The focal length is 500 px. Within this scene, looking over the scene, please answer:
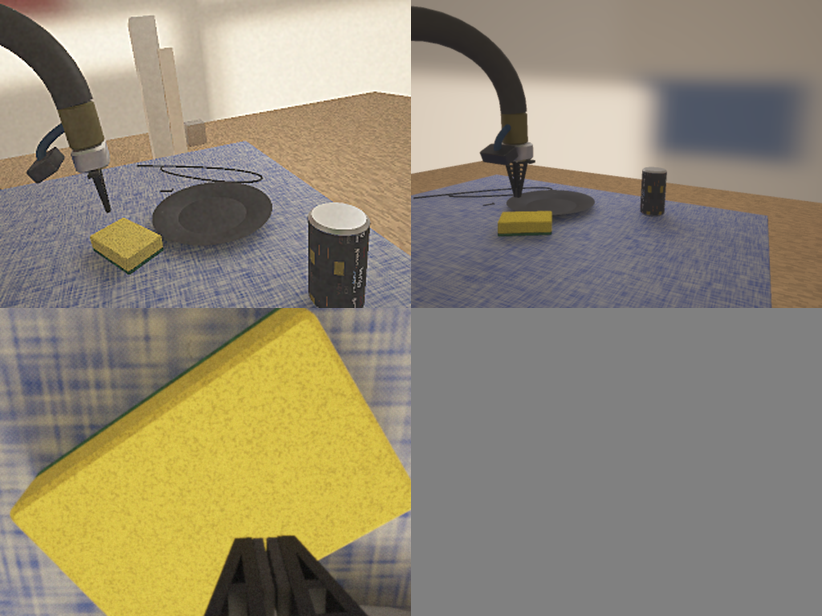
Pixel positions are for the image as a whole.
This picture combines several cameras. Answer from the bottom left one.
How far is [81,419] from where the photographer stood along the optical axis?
0.179 metres

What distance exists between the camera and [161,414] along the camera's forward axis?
14.6 centimetres

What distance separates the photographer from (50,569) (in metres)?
0.206

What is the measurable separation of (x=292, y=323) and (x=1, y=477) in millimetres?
123

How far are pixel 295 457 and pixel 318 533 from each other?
29mm

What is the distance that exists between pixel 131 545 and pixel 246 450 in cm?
5.1

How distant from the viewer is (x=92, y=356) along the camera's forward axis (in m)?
0.170

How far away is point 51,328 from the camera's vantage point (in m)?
0.166

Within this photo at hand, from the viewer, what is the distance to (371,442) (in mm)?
148

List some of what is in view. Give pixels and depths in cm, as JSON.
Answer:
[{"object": "sponge", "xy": [216, 477], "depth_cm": 15.3}]

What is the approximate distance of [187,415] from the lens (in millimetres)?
145

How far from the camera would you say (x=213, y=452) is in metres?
0.150

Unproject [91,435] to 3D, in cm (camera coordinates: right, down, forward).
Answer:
(-4.2, -1.0, 18.2)

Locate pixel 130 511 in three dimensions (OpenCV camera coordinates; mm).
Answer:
(-24, 16, 158)
